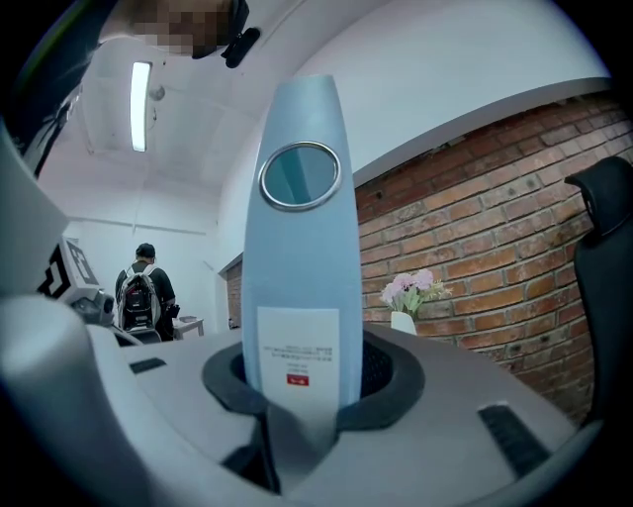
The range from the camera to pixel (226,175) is 2299 millimetres.
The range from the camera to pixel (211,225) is 2305 millimetres.
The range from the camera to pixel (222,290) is 2087 millimetres.
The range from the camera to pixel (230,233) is 1591 millimetres.
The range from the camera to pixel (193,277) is 1891 millimetres.
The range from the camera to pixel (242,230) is 1285 millimetres.
